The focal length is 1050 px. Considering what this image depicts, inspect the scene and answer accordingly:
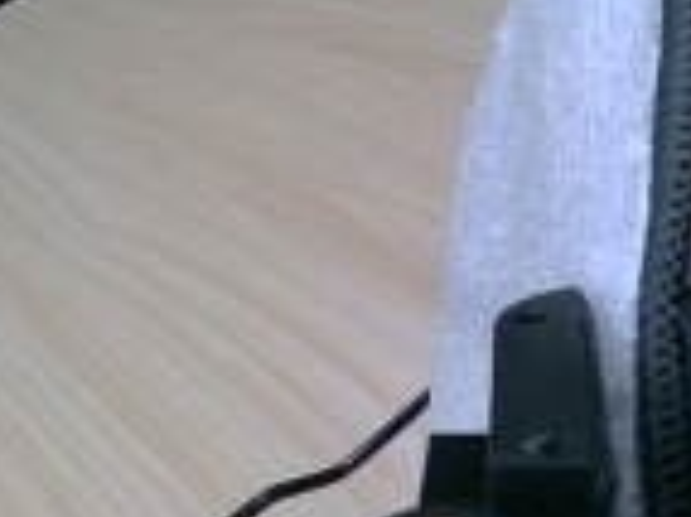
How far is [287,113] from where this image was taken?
0.419m

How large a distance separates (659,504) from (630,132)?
0.047 meters

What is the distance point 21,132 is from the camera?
48.2 centimetres

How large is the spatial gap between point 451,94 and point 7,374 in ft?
0.589

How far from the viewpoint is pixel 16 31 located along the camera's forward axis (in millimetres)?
566

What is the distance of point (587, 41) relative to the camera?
0.137 meters

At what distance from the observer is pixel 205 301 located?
35.2 cm

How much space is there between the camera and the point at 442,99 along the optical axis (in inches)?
15.37

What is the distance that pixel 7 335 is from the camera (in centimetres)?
37.6

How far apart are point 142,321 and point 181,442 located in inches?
2.34

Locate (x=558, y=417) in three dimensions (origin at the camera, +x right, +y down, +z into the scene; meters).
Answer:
(0.017, 0.012, 0.080)

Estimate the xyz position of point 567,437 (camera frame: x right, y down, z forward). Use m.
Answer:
(0.017, 0.014, 0.078)

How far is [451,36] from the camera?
42.0 cm

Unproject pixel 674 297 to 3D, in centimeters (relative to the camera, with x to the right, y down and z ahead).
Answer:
(3.3, 0.4, 10.1)

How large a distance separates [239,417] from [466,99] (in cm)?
14.9

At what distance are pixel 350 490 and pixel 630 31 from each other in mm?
177

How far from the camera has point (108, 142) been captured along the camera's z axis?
0.449m
